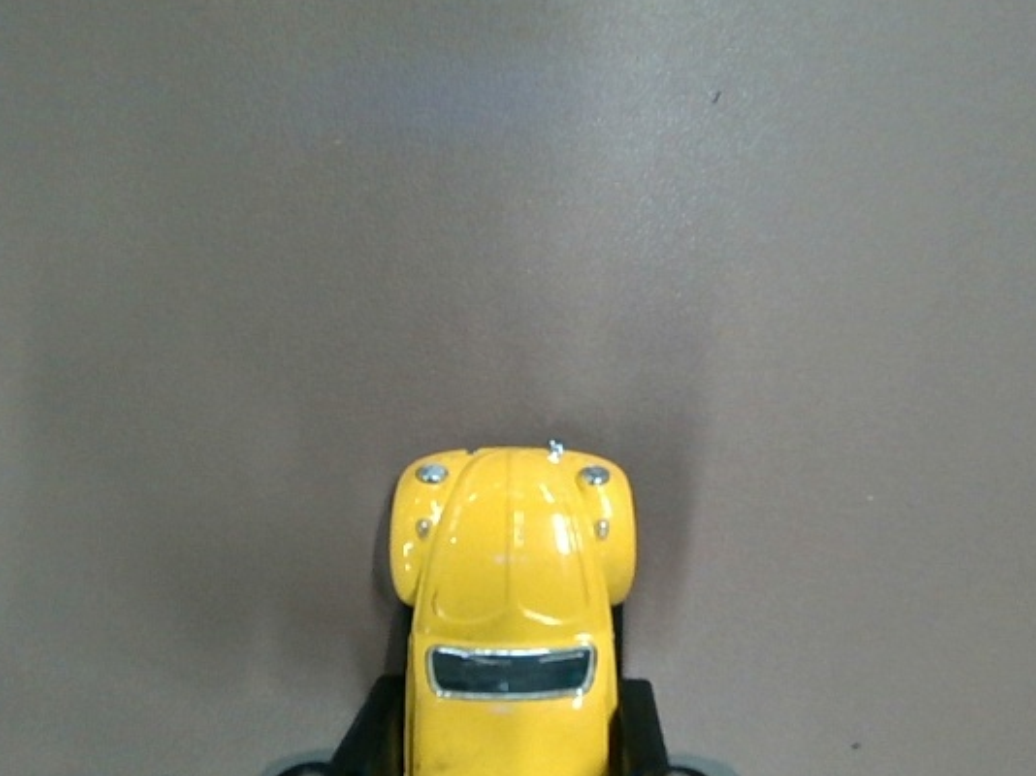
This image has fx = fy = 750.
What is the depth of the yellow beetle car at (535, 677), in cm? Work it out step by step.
Real size ≈ 3.6 cm
Endpoints: (408, 677), (617, 677)
Size in the image = 617 − 408 = 209 px
Distance = focal length × real size / size in the image = 750 × 3.6 / 209 = 12.9 cm
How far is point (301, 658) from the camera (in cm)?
15.2
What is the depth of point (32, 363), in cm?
14.2
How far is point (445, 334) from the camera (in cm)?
15.1
